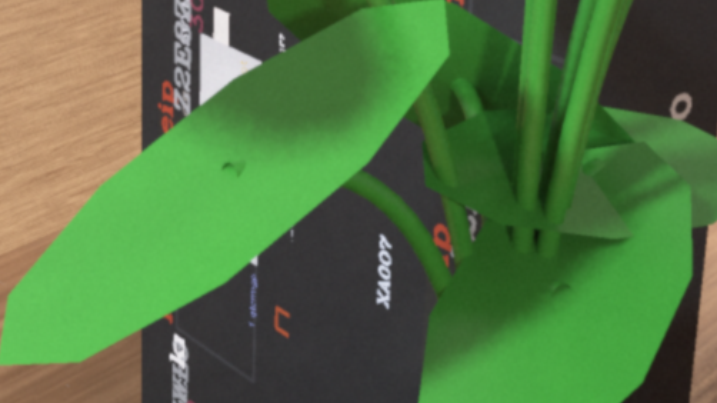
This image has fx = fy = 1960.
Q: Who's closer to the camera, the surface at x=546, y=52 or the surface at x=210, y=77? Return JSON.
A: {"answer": "surface at x=546, y=52"}
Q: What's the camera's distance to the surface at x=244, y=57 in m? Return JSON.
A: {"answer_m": 0.575}
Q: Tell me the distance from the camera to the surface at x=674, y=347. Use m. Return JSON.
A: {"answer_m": 0.512}
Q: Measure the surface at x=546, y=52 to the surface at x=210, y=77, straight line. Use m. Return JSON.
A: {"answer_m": 0.264}
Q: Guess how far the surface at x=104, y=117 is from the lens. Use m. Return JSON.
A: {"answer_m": 2.920}
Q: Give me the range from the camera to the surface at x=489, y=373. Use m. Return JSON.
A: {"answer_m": 0.338}
